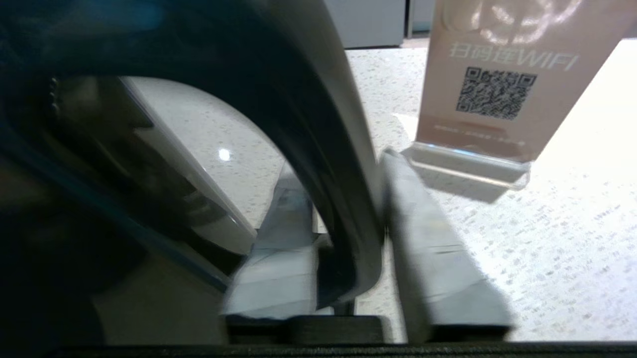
viewer distance to the pink WiFi sign at (498, 74) - 20.4 centimeters
point (479, 61) range from camera - 20.3 centimeters
point (532, 85) distance from viewpoint - 20.1 centimeters
point (512, 281) depth - 21.6 centimeters
distance the pink WiFi sign at (498, 74) to point (494, 214) - 10.3 centimeters
point (583, 128) depth estimate - 27.0 centimeters
Distance (point (583, 128), point (518, 163)) - 7.6 centimeters
